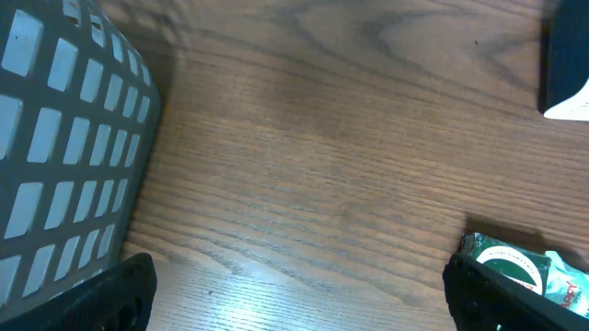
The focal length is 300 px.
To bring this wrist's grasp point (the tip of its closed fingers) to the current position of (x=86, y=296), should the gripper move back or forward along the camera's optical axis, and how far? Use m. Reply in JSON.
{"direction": "back", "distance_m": 0.027}

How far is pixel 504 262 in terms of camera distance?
24.7 cm

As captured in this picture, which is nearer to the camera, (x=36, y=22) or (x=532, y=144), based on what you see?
(x=36, y=22)

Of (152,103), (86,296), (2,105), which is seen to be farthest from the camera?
(152,103)

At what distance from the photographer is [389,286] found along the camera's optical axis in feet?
0.90

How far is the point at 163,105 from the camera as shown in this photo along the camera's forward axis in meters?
0.29

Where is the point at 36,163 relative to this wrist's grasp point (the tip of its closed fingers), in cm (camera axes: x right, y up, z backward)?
(-12.2, 3.5, -4.4)

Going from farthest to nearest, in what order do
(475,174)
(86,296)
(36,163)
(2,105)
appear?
(475,174)
(36,163)
(2,105)
(86,296)

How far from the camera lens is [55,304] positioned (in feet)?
0.21

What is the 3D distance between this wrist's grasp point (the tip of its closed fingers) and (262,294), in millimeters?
203

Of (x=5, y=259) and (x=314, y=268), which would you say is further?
(x=314, y=268)

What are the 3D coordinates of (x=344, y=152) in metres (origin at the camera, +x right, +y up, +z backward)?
(0.045, 0.013, -0.283)

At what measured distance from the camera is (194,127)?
0.943ft

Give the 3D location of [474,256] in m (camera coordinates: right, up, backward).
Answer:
(0.152, -0.078, -0.254)

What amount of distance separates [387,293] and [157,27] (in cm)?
34.0

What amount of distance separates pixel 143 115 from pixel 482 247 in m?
0.30

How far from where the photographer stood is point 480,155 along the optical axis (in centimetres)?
28.1

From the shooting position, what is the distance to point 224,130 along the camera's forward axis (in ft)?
0.94

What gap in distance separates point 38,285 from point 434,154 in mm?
306

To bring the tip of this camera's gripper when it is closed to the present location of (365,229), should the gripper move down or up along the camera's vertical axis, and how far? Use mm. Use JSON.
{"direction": "down", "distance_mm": 25}

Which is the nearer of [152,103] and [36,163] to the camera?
[36,163]

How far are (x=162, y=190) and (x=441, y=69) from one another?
0.958 feet

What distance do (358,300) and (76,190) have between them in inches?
9.39

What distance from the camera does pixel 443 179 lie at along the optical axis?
280 millimetres

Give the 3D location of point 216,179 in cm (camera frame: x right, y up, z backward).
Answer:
(-7.6, -1.3, -28.4)

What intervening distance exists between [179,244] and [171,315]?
0.220 feet

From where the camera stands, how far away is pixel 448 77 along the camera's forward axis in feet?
0.94
